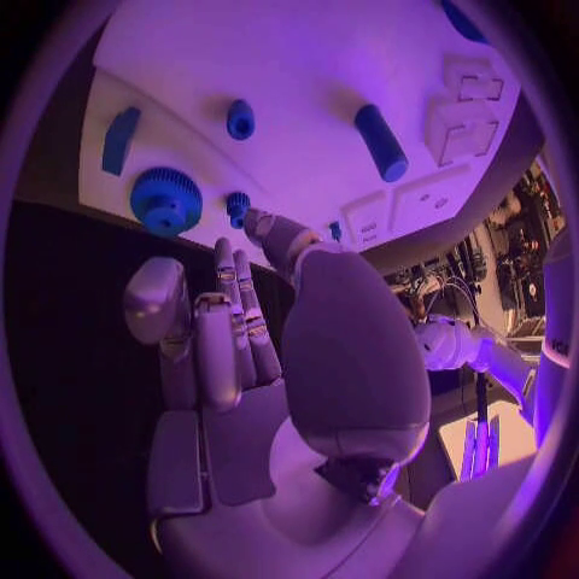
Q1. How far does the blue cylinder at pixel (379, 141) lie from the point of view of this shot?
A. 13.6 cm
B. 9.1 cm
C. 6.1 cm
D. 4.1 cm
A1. C

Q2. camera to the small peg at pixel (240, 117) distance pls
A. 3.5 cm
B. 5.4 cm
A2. B

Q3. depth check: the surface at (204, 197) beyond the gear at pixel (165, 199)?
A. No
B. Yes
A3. B

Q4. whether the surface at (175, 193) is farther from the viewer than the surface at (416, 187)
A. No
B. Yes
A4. A

